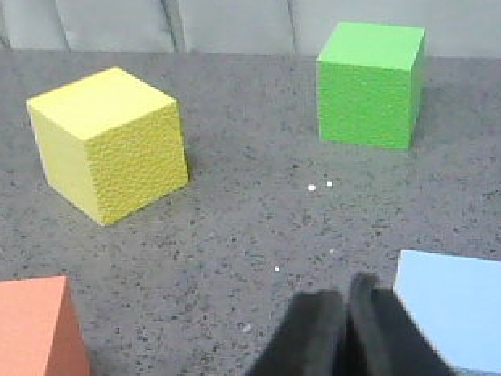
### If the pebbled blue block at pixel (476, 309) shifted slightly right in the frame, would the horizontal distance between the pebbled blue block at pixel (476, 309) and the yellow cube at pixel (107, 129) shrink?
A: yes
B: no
B: no

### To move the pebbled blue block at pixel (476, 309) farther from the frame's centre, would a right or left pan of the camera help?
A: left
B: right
A: left

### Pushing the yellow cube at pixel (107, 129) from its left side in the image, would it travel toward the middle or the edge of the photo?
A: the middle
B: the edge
A: the middle

